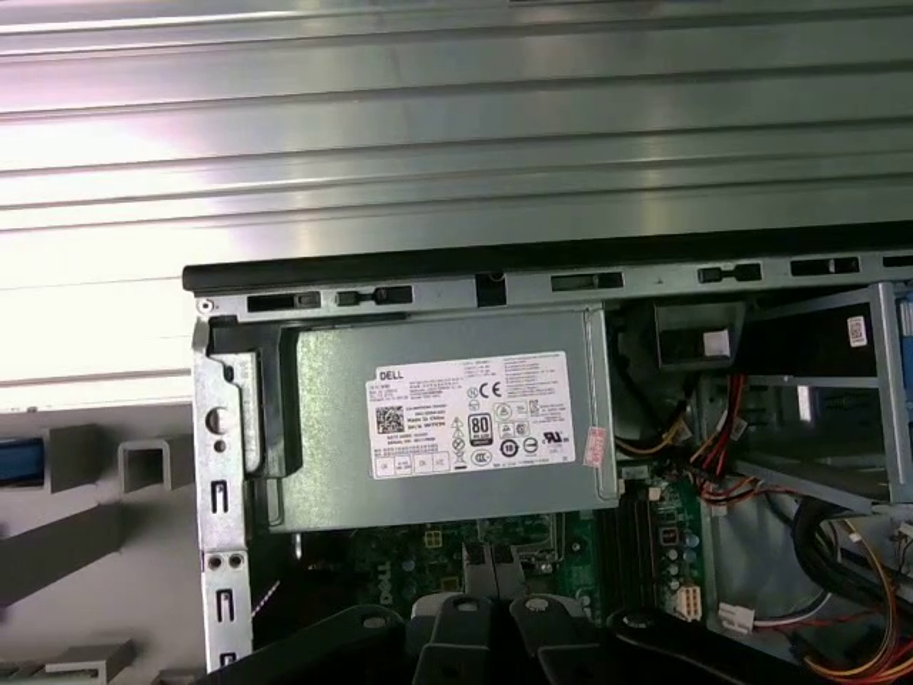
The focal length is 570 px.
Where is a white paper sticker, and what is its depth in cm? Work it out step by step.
Pixel: (495, 413)
Opposite edges: (369, 424), (569, 407)
Span in pixels = √((569 - 369)² + (424 - 407)²) = 201 px
Actual span ≈ 7.7 cm
Depth = focal length × actual span / span in pixels = 570 × 7.7 / 201 = 21.8 cm
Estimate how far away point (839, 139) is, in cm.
38.9
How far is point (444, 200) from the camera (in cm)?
38.0
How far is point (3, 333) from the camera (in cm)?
37.0
